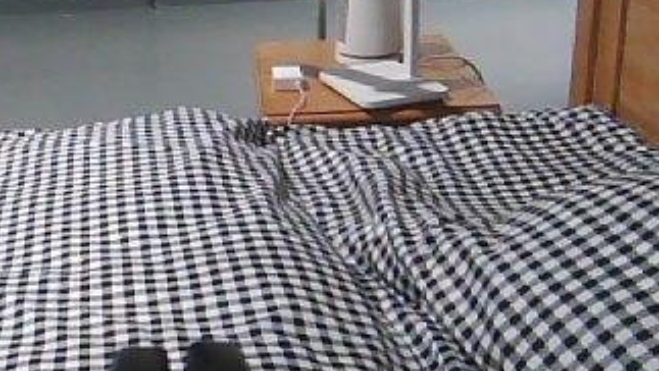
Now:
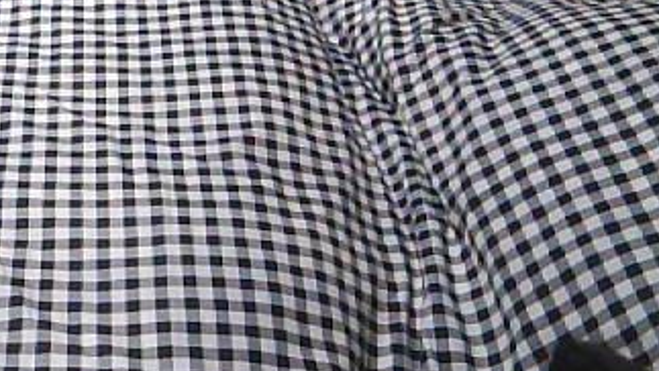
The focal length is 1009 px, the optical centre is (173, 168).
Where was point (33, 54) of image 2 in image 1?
[64, 278]
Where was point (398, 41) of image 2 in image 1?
[410, 240]
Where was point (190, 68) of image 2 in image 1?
[214, 273]
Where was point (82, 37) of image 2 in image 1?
[110, 262]
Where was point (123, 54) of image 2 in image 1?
[149, 269]
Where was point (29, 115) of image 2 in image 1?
[62, 321]
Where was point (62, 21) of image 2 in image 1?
[90, 253]
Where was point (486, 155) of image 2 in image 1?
[510, 307]
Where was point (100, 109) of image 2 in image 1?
[130, 311]
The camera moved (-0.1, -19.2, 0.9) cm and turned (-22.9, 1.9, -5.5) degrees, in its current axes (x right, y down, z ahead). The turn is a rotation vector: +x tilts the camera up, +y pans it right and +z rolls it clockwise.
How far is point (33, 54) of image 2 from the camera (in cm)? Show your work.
Same point in image 1: (64, 278)
Lens distortion: small
With the camera's turn undone = (64, 278) rotated by (22.9, -1.9, 5.5) degrees = (34, -148)
Disparity in y = -148 - 54 = -202 px
Pixels from centre = -148 - 168 = -316 px
Depth = (focal length × move down - pixels from centre × move ahead) / disparity = (1009 × (-19.2) - (-316) × 0.9) / (-202) = (-19372.8 - (-284.4)) / (-202) = -19088.4 / (-202) = 94.5 cm
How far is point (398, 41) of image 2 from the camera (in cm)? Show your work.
Same point in image 1: (410, 240)
Lens distortion: small
With the camera's turn undone = (410, 240) rotated by (22.9, -1.9, 5.5) degrees = (397, -152)
Disparity in y = -152 - 41 = -193 px
Pixels from centre = -152 - 168 = -320 px
Depth = (focal length × move down - pixels from centre × move ahead) / disparity = (1009 × (-19.2) - (-320) × 0.9) / (-193) = (-19372.8 - (-288)) / (-193) = -19084.8 / (-193) = 98.9 cm
